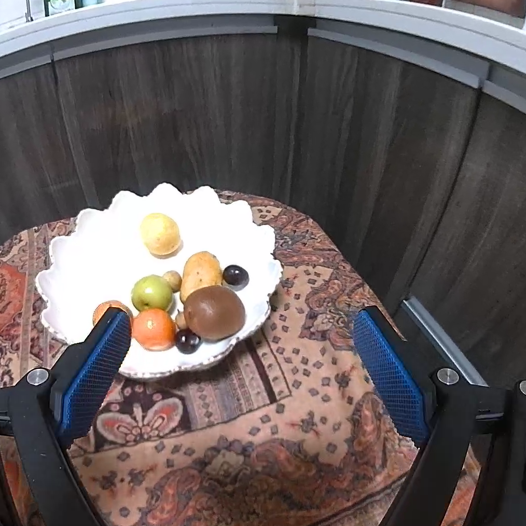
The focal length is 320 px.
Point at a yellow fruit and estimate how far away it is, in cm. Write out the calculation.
Position in the image: (157, 230)
Edges: (155, 213), (164, 255)
Size in the image = sqrt((164 - 155)^2 + (255 - 213)^2) = 43 px
True size ≈ 5.6 cm
Distance from the camera = focal length * true size / size in the image = 320 * 5.6 / 43 = 41.7 cm
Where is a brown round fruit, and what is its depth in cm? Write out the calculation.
Position in the image: (215, 312)
Edges: (186, 322), (242, 303)
Size in the image = sqrt((242 - 186)^2 + (322 - 303)^2) = 59 px
True size ≈ 5.9 cm
Distance from the camera = focal length * true size / size in the image = 320 * 5.9 / 59 = 32.0 cm
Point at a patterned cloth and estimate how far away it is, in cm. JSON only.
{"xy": [278, 441], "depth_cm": 24.3}
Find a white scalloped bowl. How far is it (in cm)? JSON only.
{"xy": [97, 265], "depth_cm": 39.2}
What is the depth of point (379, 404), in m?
0.255
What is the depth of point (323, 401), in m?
0.272
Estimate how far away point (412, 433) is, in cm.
6.2
